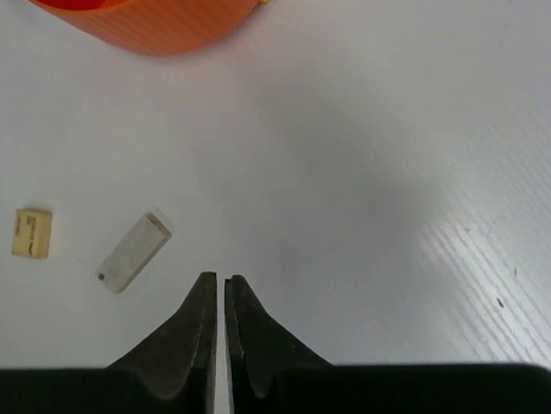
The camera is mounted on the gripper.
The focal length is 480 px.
Starting at the middle of the photo, does the path to the orange tub at (x=183, y=14) head towards or away from the left border? Answer in JSON. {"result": "towards"}
Measured horizontally, which side edge of the photo is a shorter distance from the tan block at (x=33, y=232): left or right? Answer in JSON. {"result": "left"}
